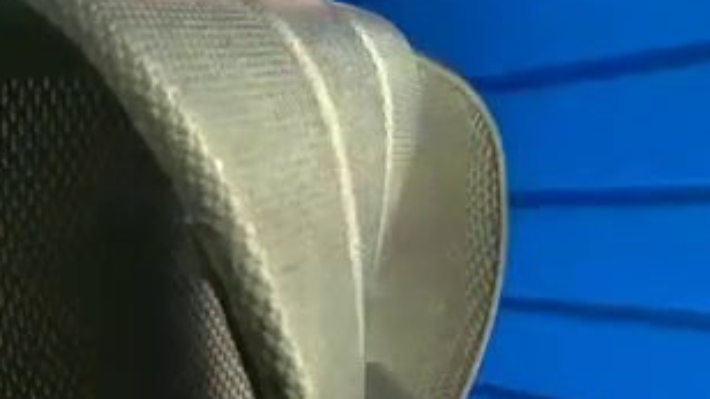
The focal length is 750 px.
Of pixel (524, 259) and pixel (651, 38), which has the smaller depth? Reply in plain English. Measured from the camera, the closer of pixel (524, 259) and pixel (651, 38) is pixel (651, 38).
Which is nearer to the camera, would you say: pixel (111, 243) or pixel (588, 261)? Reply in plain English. Of pixel (111, 243) and pixel (588, 261), the lower depth value goes to pixel (111, 243).
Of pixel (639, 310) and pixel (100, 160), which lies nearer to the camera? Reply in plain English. In the comparison between pixel (639, 310) and pixel (100, 160), the closer to the camera is pixel (100, 160).
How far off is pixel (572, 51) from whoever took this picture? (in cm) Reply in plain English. From the lens, pixel (572, 51) is about 19.4 cm away.
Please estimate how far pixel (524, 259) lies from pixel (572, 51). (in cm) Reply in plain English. A string stretched from pixel (524, 259) to pixel (572, 51) would measure 5.9 cm.
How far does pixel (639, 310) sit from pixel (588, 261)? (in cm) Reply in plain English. As the crow flies, pixel (588, 261) to pixel (639, 310) is 1.7 cm.
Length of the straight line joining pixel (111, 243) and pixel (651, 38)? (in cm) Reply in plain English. The distance separating pixel (111, 243) and pixel (651, 38) is roughly 13.1 cm.
